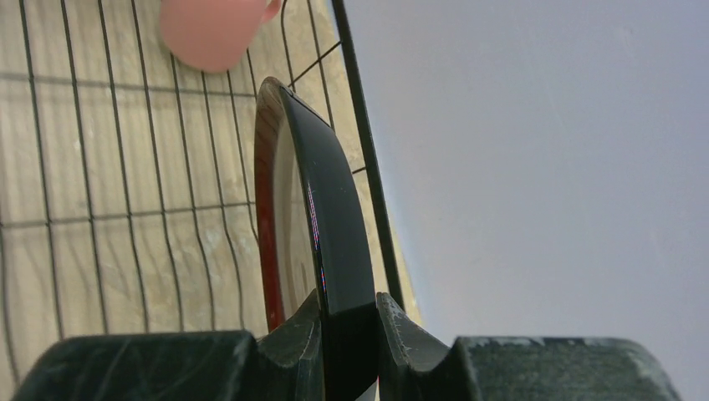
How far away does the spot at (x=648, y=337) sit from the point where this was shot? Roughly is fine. 322 mm.
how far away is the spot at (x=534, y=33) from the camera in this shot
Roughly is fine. 338 mm.
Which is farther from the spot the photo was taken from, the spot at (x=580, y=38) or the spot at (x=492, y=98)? The spot at (x=492, y=98).
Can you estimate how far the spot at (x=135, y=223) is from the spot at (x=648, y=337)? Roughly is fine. 472 mm.
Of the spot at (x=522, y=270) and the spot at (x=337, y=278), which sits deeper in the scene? The spot at (x=522, y=270).
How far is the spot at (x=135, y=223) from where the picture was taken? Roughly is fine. 324 mm.
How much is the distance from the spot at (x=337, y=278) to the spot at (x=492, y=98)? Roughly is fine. 344 mm.
